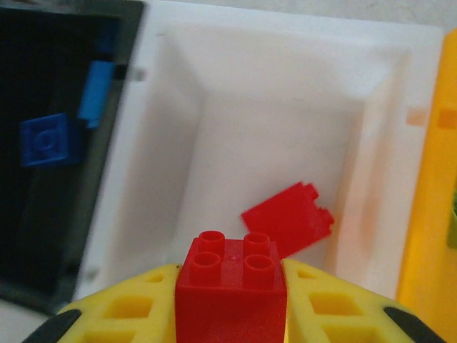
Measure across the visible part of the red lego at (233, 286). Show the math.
Physical size ≈ 2.8 cm
Edge pixels: (176, 286), (285, 286)
Size in the image = 285 - 176 = 109 px
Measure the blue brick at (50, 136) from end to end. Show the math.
Physical size ≈ 3.4 cm
Edge pixels: (49, 115), (52, 165)
Size in the image = sqrt((52 - 49)^2 + (165 - 115)^2) = 50 px
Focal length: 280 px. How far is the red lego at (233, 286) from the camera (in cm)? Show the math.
Depth = focal length * physical size / size in the image = 280 * 2.8 / 109 = 7.2 cm
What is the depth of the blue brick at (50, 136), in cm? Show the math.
Depth = focal length * physical size / size in the image = 280 * 3.4 / 50 = 19.0 cm
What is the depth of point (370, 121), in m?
0.140
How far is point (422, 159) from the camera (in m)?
0.099
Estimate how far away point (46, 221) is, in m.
0.210
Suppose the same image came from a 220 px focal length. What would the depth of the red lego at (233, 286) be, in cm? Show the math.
Depth = focal length * physical size / size in the image = 220 * 2.8 / 109 = 5.7 cm
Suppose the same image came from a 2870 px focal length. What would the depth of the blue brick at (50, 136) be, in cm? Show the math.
Depth = focal length * physical size / size in the image = 2870 * 3.4 / 50 = 195.2 cm
